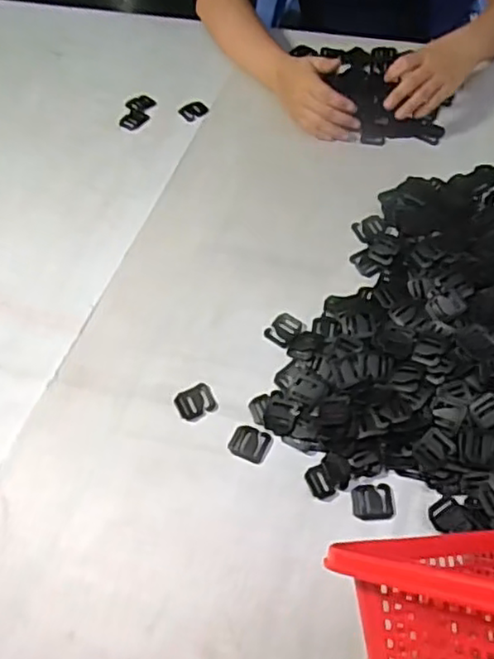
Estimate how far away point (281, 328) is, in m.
0.650
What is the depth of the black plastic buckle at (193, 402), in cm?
61.0
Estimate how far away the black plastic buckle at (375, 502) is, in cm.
55.2
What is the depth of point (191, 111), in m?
0.849
